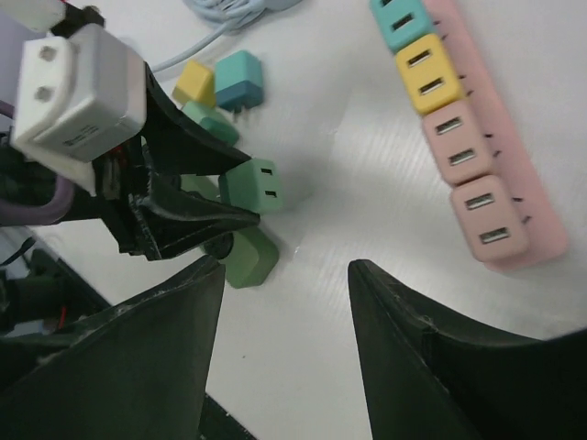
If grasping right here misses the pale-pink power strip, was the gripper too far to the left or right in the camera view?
Left.
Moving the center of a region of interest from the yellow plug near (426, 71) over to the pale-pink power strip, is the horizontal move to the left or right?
Right.
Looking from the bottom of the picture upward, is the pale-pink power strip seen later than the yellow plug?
No.
